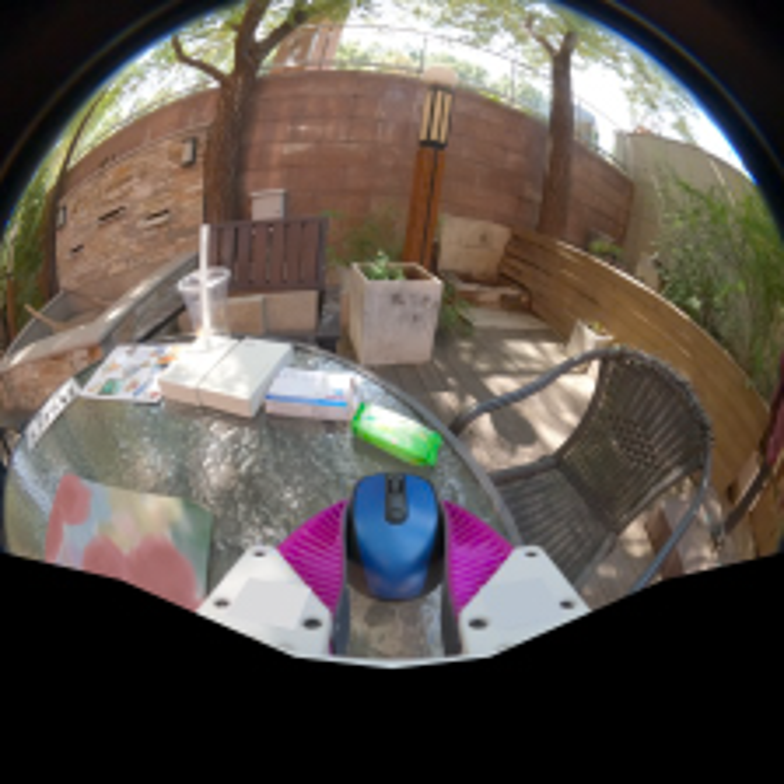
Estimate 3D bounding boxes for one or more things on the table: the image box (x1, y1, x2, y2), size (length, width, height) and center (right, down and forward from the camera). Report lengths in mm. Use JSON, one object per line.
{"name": "green plastic package", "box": [354, 402, 441, 466], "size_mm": [89, 36, 19], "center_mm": [4, 46, 305]}

